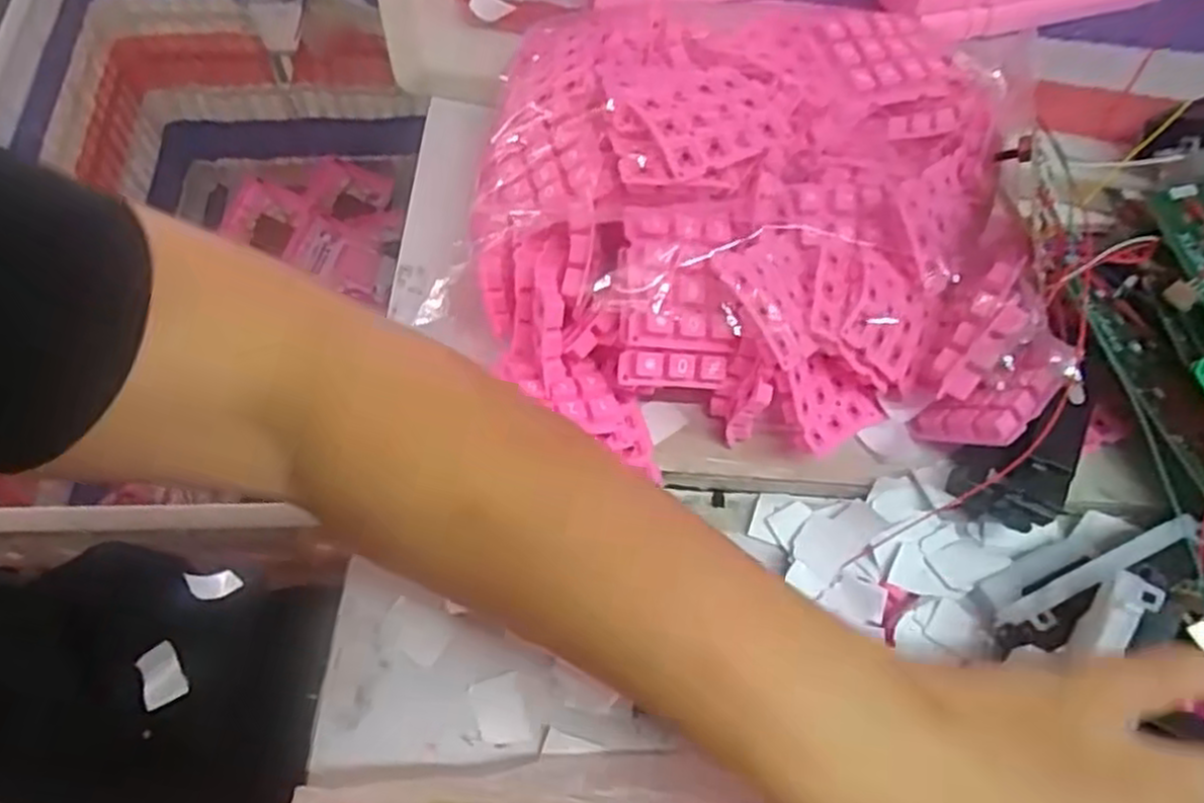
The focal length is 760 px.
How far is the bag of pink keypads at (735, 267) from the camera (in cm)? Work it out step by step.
Opposite edges: (470, 246), (1029, 246)
Real span ≈ 26.2 cm
Span in the image = 1029 − 470 = 559 px
Depth = focal length × real span ÷ span in the image = 760 × 26.2 ÷ 559 = 35.6 cm
